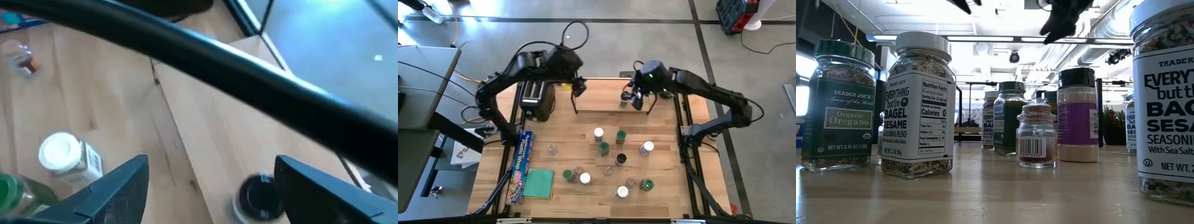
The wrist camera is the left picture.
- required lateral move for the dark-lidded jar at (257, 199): Right.
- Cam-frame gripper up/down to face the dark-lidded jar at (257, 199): Down.
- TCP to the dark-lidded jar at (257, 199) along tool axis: 90mm.
